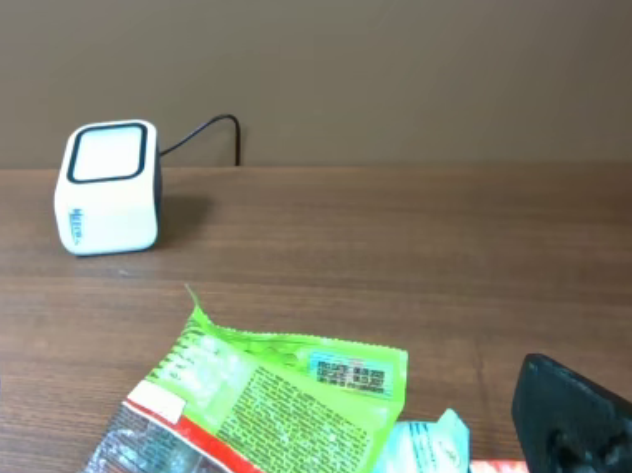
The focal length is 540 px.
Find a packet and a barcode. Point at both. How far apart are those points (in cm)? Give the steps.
Packet: at (257, 405), depth ≈ 24.7 cm
Barcode: at (347, 375), depth ≈ 24.9 cm
Difference in the image plane ≈ 4.4 cm
Depth difference = 24.9 - 24.7 = 0.2 cm
Distance = sqrt(difference in the image plane^2 + depth difference^2) = sqrt(4.4^2 + 0.2^2) = 4.4 cm
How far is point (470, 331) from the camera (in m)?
0.367
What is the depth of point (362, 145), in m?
0.613
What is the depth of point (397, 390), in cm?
24.4
